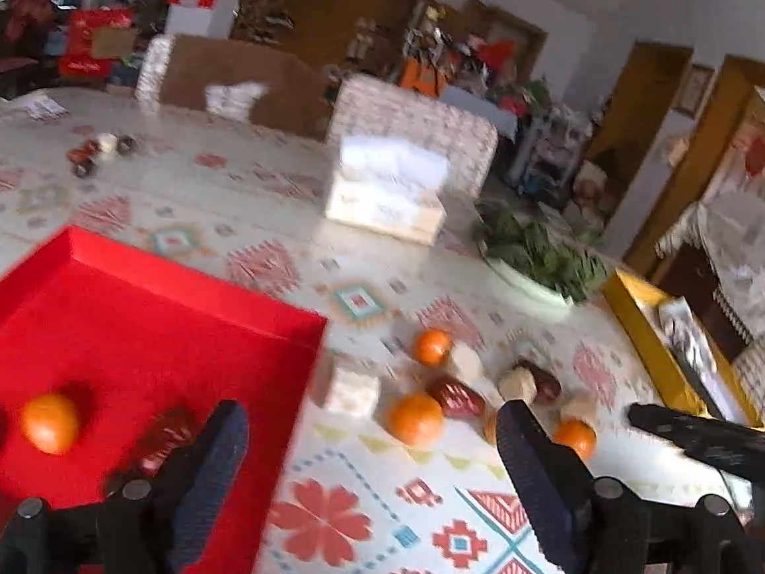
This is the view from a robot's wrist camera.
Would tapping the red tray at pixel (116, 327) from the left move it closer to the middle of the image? Yes
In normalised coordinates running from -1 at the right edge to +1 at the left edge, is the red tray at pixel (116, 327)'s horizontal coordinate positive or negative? Positive
